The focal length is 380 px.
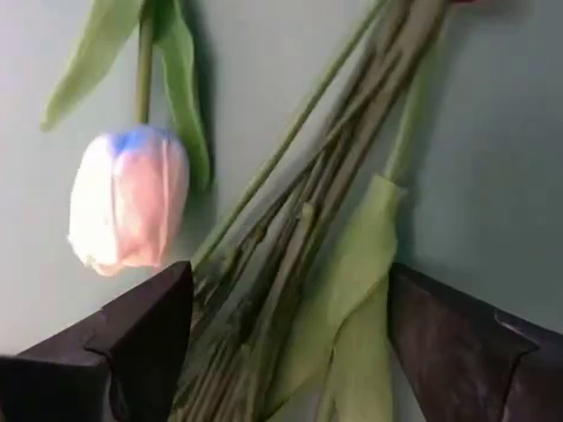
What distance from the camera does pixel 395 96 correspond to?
112 millimetres

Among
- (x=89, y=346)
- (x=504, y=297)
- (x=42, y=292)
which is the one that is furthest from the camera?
(x=42, y=292)

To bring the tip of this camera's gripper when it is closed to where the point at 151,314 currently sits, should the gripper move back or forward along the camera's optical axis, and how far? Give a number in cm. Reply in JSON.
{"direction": "back", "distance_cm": 3.8}

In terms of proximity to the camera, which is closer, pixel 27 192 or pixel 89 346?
pixel 89 346

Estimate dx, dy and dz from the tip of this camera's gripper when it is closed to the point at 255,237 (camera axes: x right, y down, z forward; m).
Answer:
(-0.010, -0.012, 0.012)

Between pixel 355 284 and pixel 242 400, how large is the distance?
53 mm

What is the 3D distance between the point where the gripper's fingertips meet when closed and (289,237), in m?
0.015

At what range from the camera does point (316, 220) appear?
0.117 m

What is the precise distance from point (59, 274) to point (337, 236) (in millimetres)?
114

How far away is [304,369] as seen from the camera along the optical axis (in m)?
0.118

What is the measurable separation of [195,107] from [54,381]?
0.320 feet

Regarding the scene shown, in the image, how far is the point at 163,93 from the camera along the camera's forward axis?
4.96 inches

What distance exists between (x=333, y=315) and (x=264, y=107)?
0.069 meters

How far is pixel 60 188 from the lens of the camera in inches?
5.79

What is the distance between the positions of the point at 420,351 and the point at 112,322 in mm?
66

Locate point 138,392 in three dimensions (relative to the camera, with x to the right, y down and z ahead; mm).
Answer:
(-26, 33, 67)

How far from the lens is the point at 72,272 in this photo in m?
0.147

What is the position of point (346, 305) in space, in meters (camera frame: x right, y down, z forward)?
(0.019, 0.027, 0.112)

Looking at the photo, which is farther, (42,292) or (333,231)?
(42,292)

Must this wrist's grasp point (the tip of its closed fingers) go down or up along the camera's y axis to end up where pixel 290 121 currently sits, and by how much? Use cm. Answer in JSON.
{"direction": "up", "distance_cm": 4.9}

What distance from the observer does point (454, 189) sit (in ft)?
0.367

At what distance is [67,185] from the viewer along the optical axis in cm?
14.6

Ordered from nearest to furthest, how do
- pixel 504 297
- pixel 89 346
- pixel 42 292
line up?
pixel 89 346 < pixel 504 297 < pixel 42 292

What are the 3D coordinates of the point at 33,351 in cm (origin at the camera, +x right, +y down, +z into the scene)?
(-4.0, 2.3, 5.7)

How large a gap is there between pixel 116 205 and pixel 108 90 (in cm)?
5.8

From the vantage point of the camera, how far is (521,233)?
10.8cm
